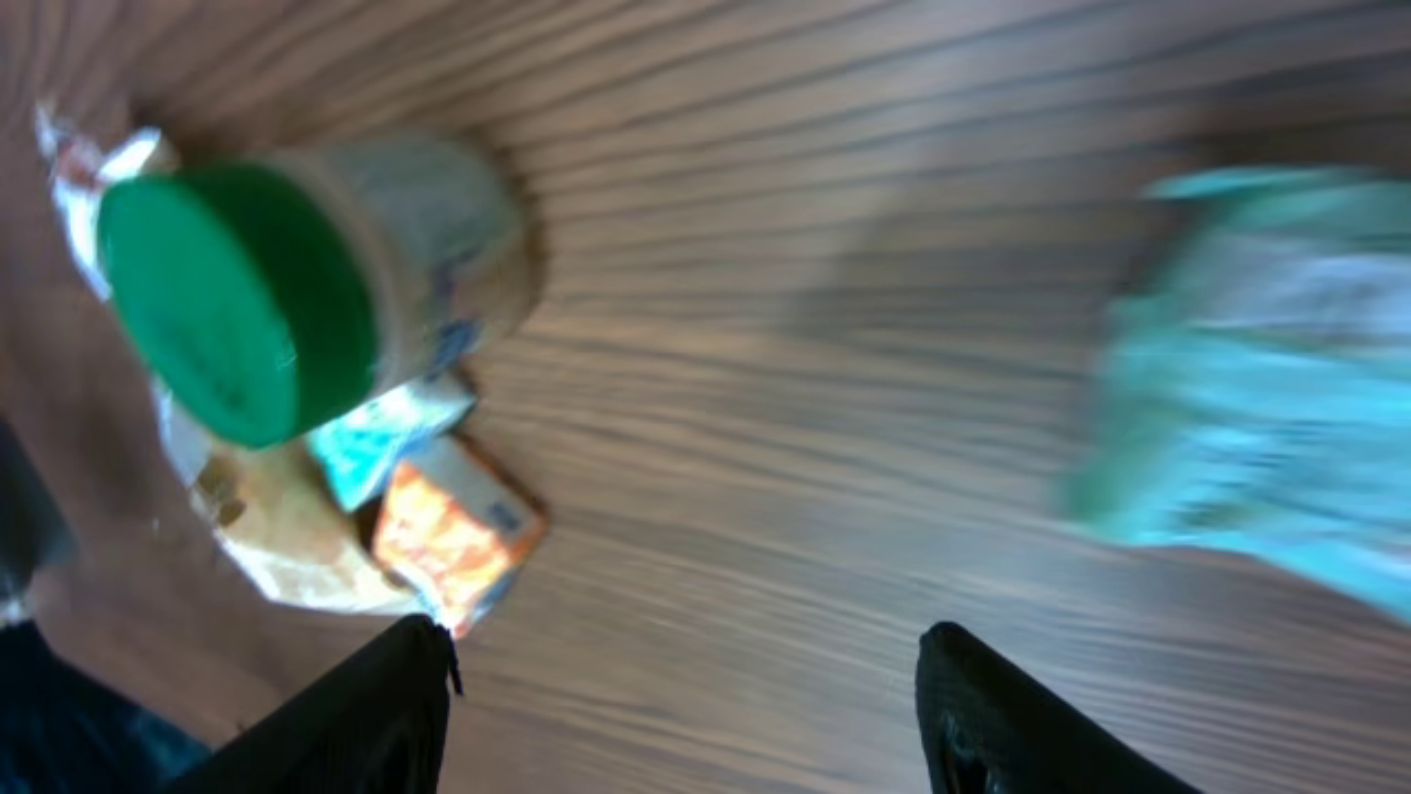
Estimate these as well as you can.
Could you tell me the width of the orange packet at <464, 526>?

I'd estimate 5.5 centimeters.

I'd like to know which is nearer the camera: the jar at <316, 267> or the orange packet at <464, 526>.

The jar is nearer the lens.

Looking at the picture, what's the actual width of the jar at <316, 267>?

It measures about 6.2 centimeters.

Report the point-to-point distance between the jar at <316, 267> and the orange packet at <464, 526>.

Around 11.8 centimeters, point to point.

